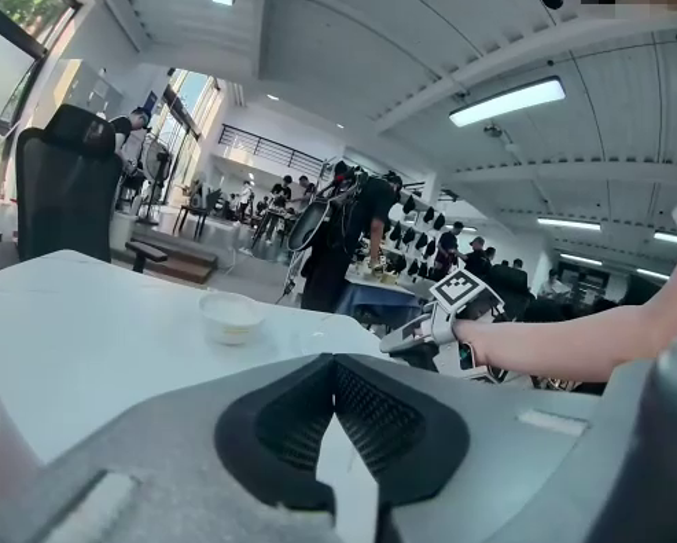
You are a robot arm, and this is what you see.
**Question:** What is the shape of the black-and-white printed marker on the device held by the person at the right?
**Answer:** Square

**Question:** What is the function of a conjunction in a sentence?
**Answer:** A conjunction connects words, phrases or clauses.

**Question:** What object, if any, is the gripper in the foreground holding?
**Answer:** The gripper does not appear to be holding any object.

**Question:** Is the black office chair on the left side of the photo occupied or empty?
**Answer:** The black office chair is empty.

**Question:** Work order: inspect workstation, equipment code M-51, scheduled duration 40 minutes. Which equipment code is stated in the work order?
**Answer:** Equipment code M-51

**Question:** Checking: how far is the small white dish at (231, 315) from the point at (337, 83)? A rough figure will do.
**Answer:** 317 centimeters

